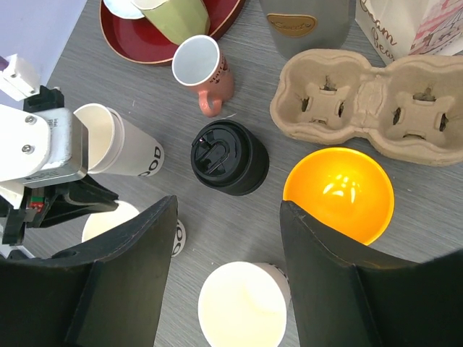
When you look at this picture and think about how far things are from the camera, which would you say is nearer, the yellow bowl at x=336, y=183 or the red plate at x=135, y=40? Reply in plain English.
In this photo, of the yellow bowl at x=336, y=183 and the red plate at x=135, y=40, the one closer to the camera is the yellow bowl.

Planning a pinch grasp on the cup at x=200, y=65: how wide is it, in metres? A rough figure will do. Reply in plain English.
A gripper closing on the cup at x=200, y=65 needs an opening of about 0.06 m.

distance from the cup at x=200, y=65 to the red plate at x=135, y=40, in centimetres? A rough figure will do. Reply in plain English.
Straight-line distance, the cup at x=200, y=65 to the red plate at x=135, y=40: 19 cm.

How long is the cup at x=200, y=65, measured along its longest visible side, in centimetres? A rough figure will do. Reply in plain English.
The length of the cup at x=200, y=65 is about 10 cm.

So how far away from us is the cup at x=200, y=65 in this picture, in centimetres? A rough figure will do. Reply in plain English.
The cup at x=200, y=65 appears at a camera distance of 41 cm.

